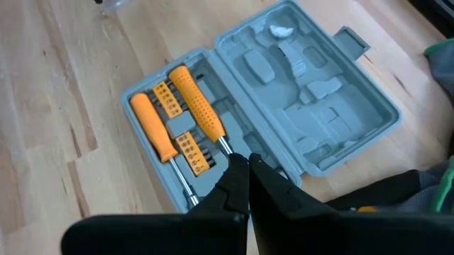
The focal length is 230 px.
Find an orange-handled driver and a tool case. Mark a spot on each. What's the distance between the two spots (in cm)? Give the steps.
Orange-handled driver: pixel (206, 116), depth ≈ 25.2 cm
Tool case: pixel (305, 110), depth ≈ 25.8 cm
Gap in the image plane ≈ 11.1 cm
Depth gap = 25.8 - 25.2 = 0.6 cm
Total distance = √(gap in the image plane² + depth gap²) = √(11.1² + 0.6²) = 11.1 cm
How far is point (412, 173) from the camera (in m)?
0.230
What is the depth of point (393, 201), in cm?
22.0
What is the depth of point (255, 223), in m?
0.086
